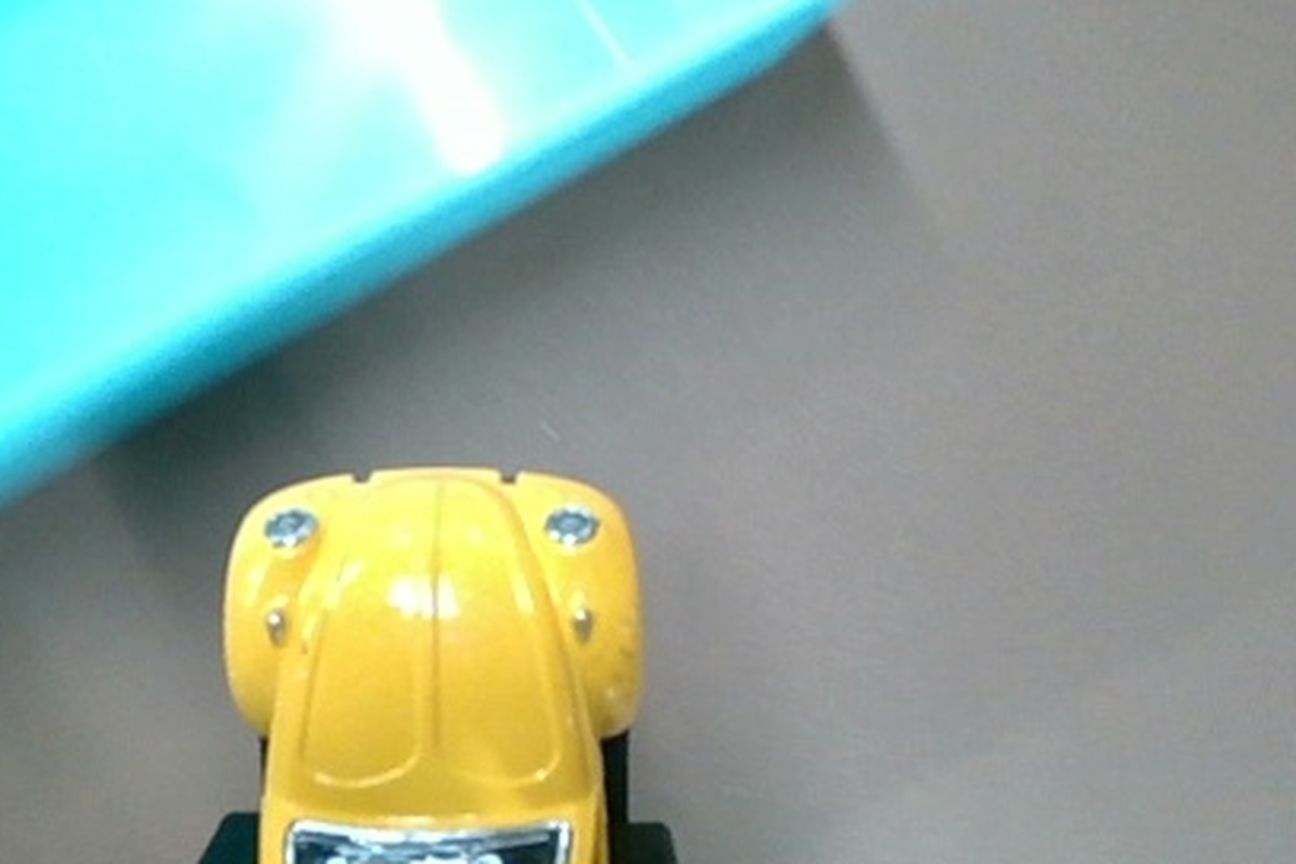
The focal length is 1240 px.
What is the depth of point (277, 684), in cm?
14.3
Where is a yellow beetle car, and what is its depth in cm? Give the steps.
Position in the image: (430, 627)
Opposite edges: (262, 843), (608, 843)
Apparent size = 608 - 262 = 346 px
Actual size ≈ 3.8 cm
Depth = focal length × actual size / apparent size = 1240 × 3.8 / 346 = 13.6 cm
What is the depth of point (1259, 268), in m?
0.29
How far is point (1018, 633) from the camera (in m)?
0.29
